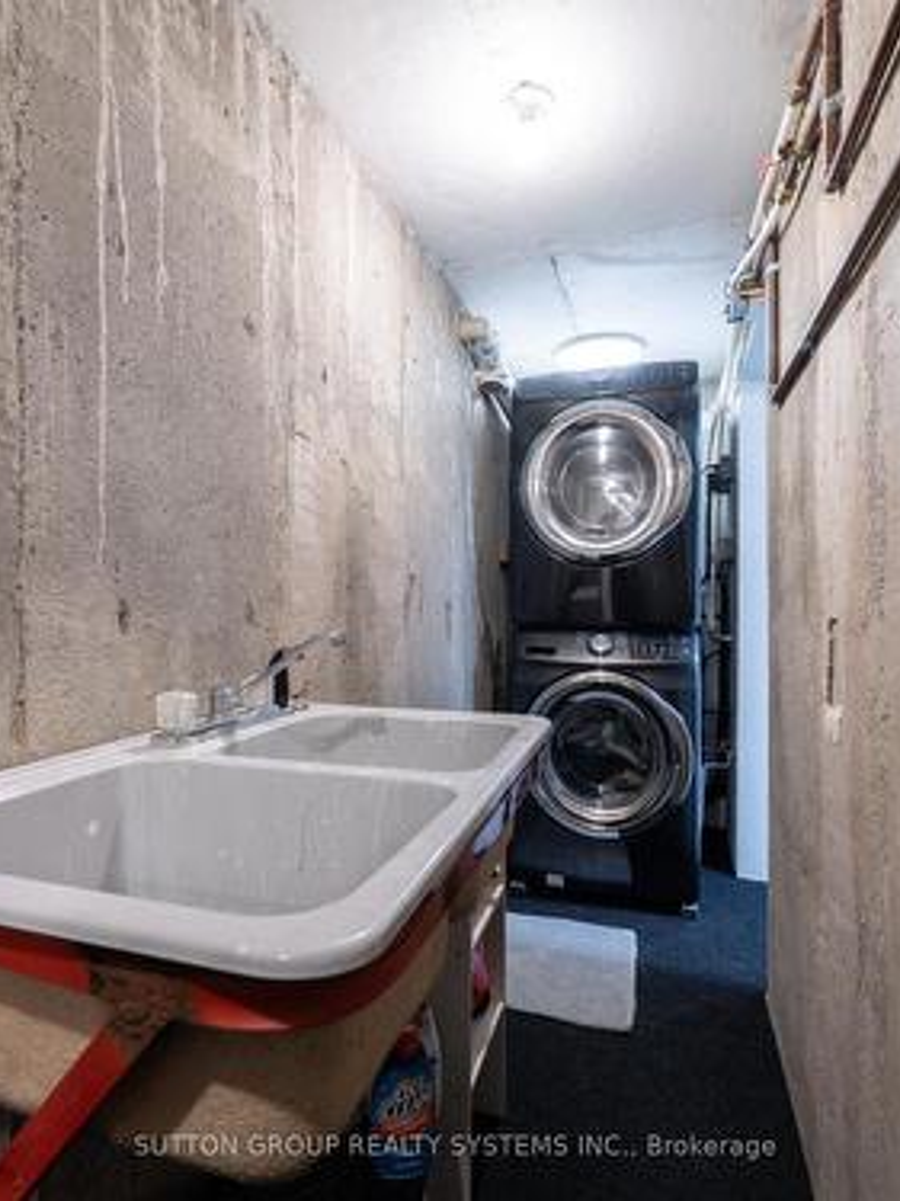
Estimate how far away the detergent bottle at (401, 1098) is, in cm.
111.4
